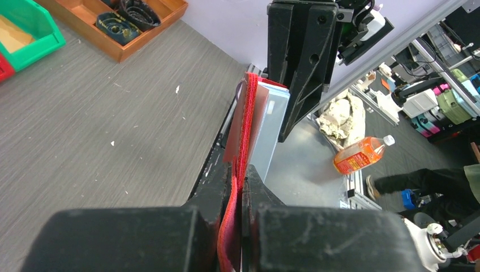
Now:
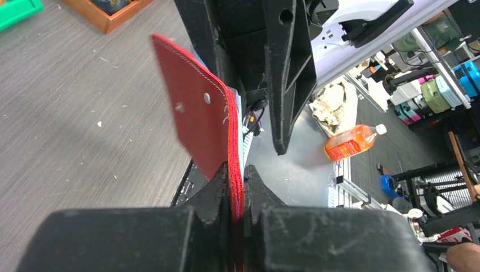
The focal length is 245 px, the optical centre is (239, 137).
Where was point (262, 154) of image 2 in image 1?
[269, 169]
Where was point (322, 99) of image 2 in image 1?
[329, 113]
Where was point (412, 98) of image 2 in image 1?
[429, 110]
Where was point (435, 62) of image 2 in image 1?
[440, 72]
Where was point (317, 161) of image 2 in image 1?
[327, 175]
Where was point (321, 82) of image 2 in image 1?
[325, 97]
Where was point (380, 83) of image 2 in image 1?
[389, 95]
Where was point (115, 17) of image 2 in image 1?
[128, 47]
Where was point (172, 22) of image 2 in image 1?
[180, 48]
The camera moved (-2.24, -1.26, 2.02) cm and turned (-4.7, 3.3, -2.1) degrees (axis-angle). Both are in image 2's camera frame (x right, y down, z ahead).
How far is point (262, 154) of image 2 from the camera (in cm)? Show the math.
Same point in image 1: (269, 169)
Lens distortion: small
Corrected for the turn = (269, 169) rotated by (4.7, -3.3, 2.1) degrees = (254, 149)
Disparity in x = 254 - 262 = -8 px, too small to triangulate
Estimated depth ≈ 69.3 cm
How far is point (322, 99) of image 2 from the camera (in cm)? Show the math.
Same point in image 1: (329, 113)
Lens distortion: small
Corrected for the turn = (329, 113) rotated by (4.7, -3.3, 2.1) degrees = (315, 96)
Disparity in x = 315 - 322 = -7 px, too small to triangulate
Estimated depth ≈ 92.2 cm
